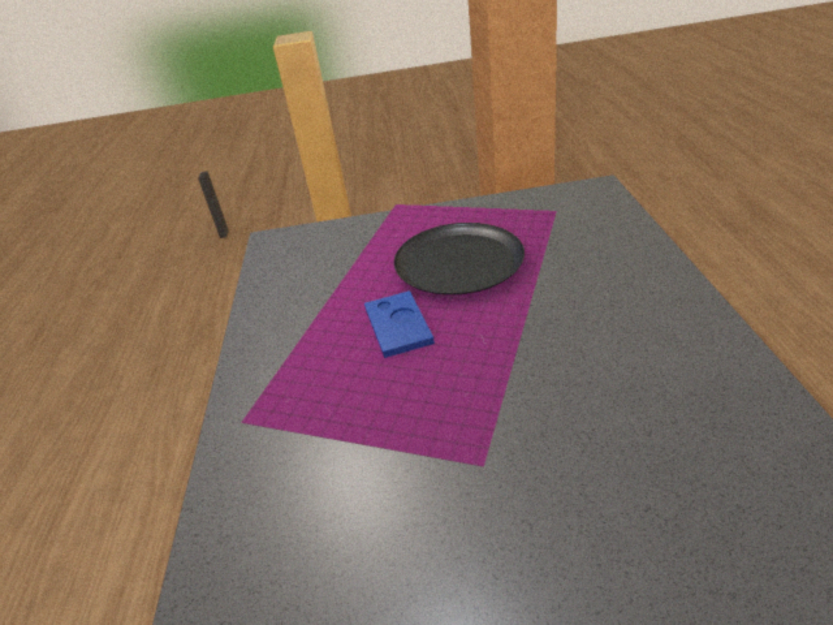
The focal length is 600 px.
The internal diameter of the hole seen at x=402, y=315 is 2.8cm.
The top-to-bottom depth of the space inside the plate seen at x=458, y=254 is 1.1cm.
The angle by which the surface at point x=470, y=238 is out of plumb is 88 deg.
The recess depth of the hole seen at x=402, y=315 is 0.4cm.
